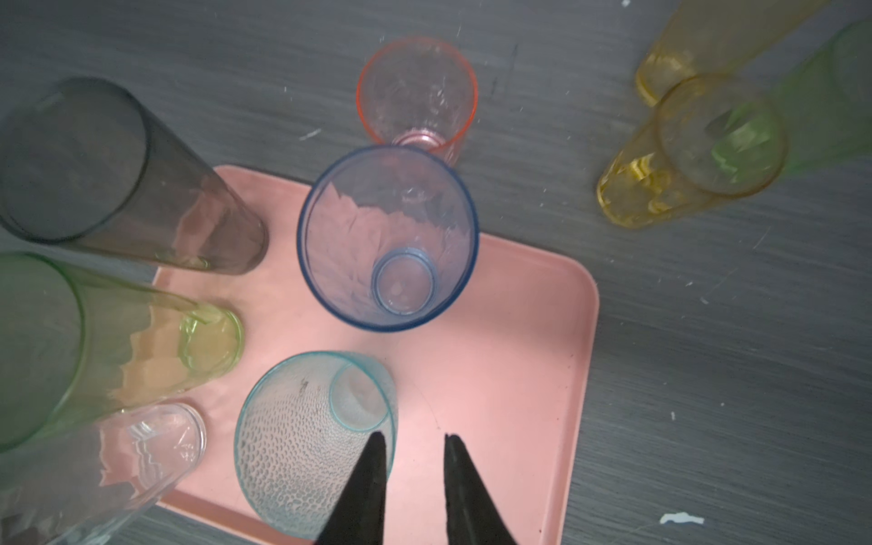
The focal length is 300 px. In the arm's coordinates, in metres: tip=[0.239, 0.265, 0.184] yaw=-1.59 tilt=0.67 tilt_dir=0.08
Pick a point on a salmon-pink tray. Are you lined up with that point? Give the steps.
Salmon-pink tray: at (488, 369)
Going straight down, the gripper lands at: (432, 380)
Offset right in the image ≈ 0.049 m
Offset up in the image ≈ 0.008 m
Image right, in the arm's axes = (cos(yaw), sin(yaw)) = (cos(-1.59), sin(-1.59)) = (-0.019, -1.000)
Image up, in the arm's axes = (-sin(yaw), cos(yaw)) = (1.000, -0.019)
Move = offset right * image right + offset up * image up = 0.049 * (-0.019, -1.000) + 0.008 * (1.000, -0.019) = (0.007, -0.049) m
Goal = tip + move = (0.239, 0.265) + (0.007, -0.049) = (0.246, 0.216) m
Length of the move = sqrt(0.007^2 + (-0.049)^2) = 0.049 m
Lined up (within 0.02 m)? 0.049 >= 0.02, so no
